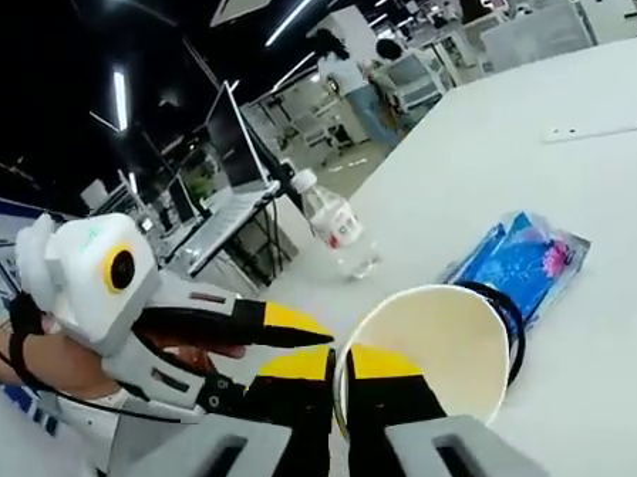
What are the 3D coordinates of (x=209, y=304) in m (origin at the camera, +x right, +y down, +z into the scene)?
(-0.074, 0.046, 0.192)

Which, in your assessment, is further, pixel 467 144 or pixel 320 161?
pixel 320 161

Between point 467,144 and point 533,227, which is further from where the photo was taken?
point 467,144

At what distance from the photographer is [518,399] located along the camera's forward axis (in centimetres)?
17.4

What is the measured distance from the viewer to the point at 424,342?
0.112 metres

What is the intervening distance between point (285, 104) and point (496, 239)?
5.387 meters

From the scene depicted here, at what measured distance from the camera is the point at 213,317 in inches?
7.33

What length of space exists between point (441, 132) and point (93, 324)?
818 millimetres

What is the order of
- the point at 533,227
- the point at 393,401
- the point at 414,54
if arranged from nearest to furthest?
the point at 393,401 → the point at 533,227 → the point at 414,54

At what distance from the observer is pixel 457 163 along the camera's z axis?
535 millimetres

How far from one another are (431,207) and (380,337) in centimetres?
41.1

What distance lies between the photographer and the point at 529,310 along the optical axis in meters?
0.213

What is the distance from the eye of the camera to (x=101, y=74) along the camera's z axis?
2.341m

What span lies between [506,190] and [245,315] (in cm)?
39.2

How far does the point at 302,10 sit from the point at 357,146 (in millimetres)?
2622

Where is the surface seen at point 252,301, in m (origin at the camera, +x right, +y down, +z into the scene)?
(-0.046, 0.044, 0.201)

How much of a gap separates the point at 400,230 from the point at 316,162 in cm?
477.7

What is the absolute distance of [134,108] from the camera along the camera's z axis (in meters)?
3.527

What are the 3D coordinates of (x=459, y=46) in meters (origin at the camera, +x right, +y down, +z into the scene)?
(2.606, -3.513, 4.257)

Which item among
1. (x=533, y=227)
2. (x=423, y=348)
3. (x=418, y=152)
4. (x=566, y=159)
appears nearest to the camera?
(x=423, y=348)

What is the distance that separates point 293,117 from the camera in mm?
5065

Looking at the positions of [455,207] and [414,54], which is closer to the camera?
[455,207]

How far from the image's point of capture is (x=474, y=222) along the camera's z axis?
378 millimetres
